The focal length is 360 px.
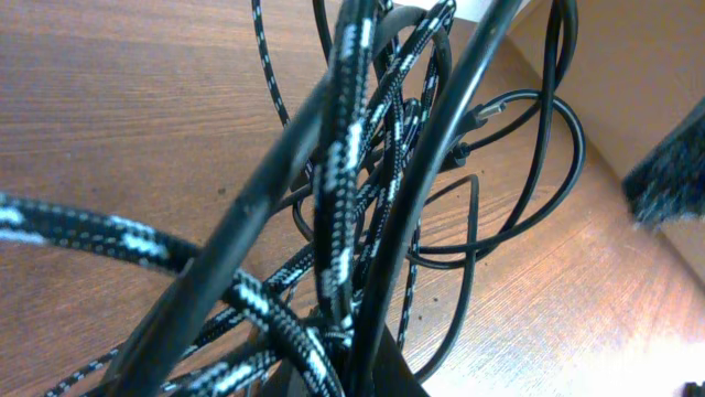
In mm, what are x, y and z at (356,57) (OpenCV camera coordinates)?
(1, -26, 66)

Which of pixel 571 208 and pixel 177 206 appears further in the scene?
pixel 571 208

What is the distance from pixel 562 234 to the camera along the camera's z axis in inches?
20.48

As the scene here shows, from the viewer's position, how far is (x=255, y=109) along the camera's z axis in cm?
33.7

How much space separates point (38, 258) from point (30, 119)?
0.321ft

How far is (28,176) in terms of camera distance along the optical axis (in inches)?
8.44

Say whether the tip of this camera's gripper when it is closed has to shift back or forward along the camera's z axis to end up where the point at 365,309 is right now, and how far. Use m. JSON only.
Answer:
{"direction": "back", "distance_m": 0.020}

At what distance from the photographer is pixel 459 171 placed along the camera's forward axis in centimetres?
46.3

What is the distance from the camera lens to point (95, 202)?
0.743 ft

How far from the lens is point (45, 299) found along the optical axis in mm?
190

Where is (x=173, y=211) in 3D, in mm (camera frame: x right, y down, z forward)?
(-126, 8, 249)

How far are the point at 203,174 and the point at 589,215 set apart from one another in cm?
61.6

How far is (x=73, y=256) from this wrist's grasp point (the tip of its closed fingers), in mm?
196

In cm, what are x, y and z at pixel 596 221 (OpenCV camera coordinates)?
(41.6, 3.7, 60.7)

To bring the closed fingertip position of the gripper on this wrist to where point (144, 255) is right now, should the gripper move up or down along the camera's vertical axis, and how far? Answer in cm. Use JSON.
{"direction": "up", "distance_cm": 2.5}

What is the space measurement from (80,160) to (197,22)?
0.642ft

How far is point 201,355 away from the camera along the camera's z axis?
224mm

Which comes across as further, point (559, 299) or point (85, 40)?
point (559, 299)

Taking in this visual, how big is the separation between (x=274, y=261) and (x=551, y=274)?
36.6cm

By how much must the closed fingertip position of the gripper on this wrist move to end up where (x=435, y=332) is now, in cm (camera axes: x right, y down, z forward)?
(7.3, 8.3, 21.7)

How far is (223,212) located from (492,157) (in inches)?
16.08

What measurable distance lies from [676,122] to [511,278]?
59.9 cm

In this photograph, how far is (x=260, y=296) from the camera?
0.211 ft

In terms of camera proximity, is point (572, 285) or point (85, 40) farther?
point (572, 285)

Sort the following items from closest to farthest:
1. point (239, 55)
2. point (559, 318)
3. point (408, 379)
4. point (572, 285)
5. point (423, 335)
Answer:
point (408, 379)
point (423, 335)
point (239, 55)
point (559, 318)
point (572, 285)

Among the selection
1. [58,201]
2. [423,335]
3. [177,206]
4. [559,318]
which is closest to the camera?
[58,201]

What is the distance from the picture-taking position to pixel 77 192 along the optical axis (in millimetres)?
224
